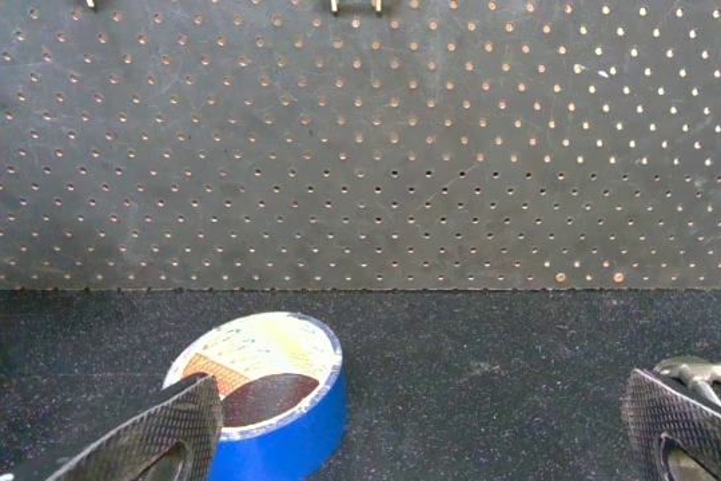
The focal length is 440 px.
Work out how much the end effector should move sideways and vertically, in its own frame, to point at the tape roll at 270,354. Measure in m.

Move 0.102 metres to the left and 0.123 metres down.

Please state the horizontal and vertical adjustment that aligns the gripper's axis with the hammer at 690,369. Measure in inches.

The alignment correction needed for the hammer at 690,369 in the end effector's frame is 6.8 inches to the right and 5.3 inches down.

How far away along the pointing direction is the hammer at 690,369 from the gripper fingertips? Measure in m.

Roughly 0.144 metres ahead of the tips.

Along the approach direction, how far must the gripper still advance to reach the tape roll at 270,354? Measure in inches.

Close to 5.5 inches.

